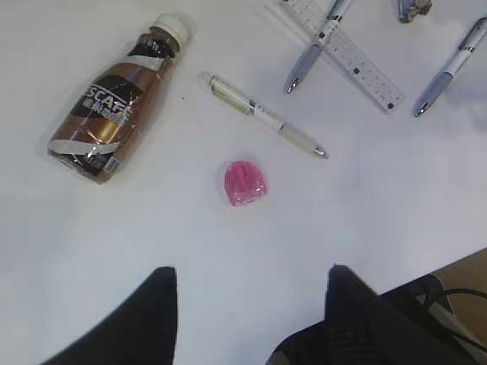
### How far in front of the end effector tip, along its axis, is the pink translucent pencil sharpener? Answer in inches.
10.3 in

